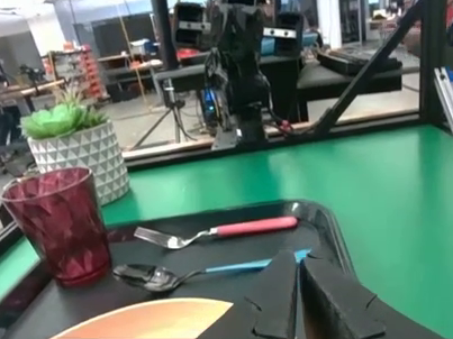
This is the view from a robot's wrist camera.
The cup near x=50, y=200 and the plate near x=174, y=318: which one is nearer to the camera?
the plate

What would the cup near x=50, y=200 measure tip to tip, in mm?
142 millimeters

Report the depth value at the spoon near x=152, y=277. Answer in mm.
382 millimeters

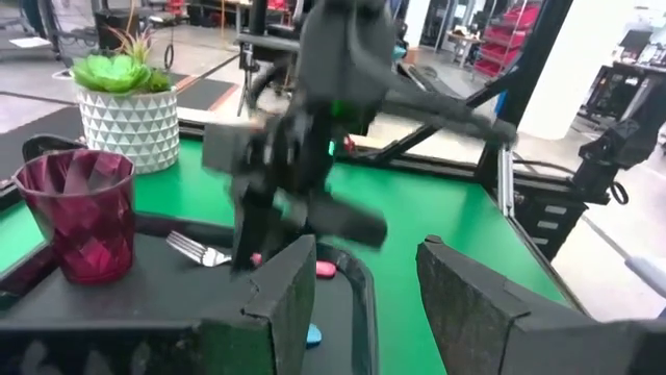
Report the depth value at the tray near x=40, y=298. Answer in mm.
335 millimeters

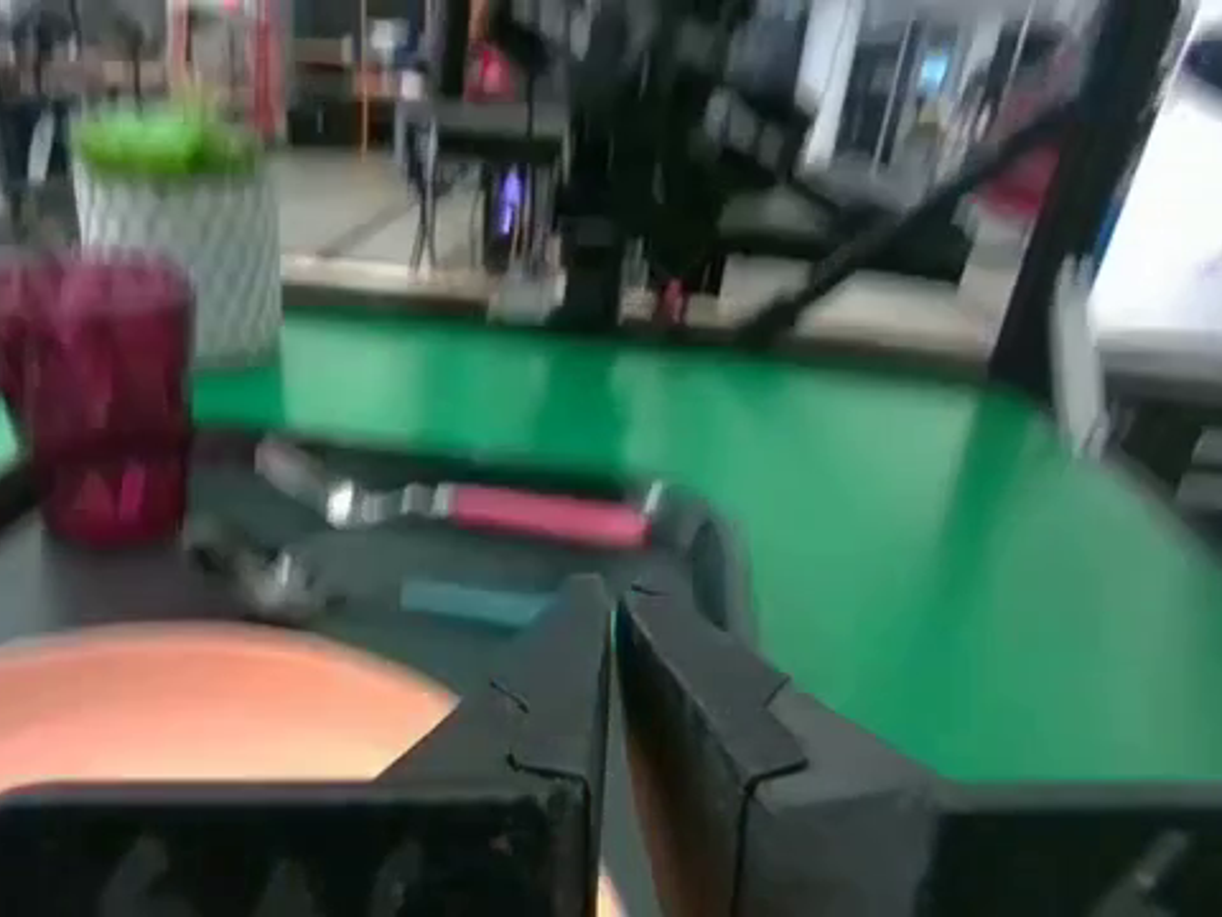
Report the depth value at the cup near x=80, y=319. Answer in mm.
353 millimeters

